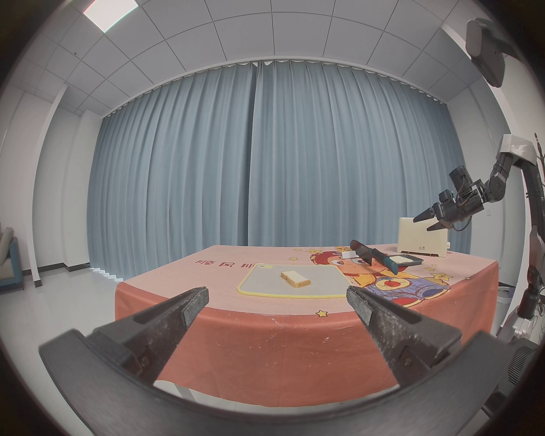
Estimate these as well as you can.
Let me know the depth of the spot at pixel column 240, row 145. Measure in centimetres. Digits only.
128.9
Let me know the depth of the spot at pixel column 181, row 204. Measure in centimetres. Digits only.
135.4
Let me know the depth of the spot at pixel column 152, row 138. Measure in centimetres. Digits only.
137.2
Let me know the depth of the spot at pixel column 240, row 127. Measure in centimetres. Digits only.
129.5
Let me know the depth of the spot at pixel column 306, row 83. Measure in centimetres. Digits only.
130.0
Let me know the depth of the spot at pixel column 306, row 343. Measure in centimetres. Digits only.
18.3
